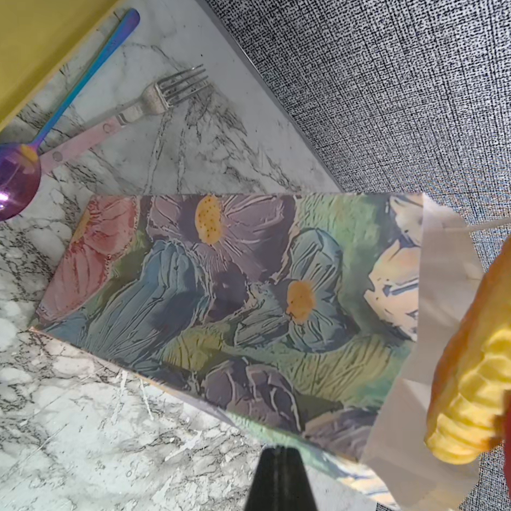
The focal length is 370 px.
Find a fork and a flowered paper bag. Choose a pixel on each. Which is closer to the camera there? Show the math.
Fork: at (176, 88), depth ≈ 35.9 cm
Flowered paper bag: at (285, 306), depth ≈ 15.3 cm
Compare the depths: 15.3 < 35.9
Closer to the camera: flowered paper bag
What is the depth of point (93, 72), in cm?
29.5
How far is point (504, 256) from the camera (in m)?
0.105
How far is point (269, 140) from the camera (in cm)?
47.1
